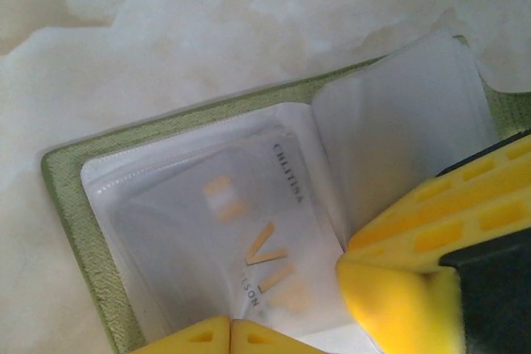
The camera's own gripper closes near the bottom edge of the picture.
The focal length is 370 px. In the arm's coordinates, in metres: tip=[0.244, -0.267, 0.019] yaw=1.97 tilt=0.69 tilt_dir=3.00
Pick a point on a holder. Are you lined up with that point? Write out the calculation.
Holder: at (73, 228)
Where the gripper would land if it went straight down: (221, 333)
Gap right in the image ≈ -0.038 m
Gap up in the image ≈ 0.027 m
Image right, in the arm's axes = (cos(yaw), sin(yaw)) = (cos(1.97), sin(1.97)) = (-0.389, 0.921)
Image up, in the arm's axes = (-sin(yaw), cos(yaw)) = (-0.921, -0.389)
Move = gap right * image right + gap up * image up = -0.038 * (-0.389, 0.921) + 0.027 * (-0.921, -0.389) = (-0.010, -0.046) m
Goal = tip + move = (0.244, -0.267) + (-0.010, -0.046) = (0.234, -0.313) m
Distance to move = sqrt((-0.010)^2 + (-0.046)^2) = 0.047 m
Lined up (within 0.02 m)? 0.047 >= 0.02, so no
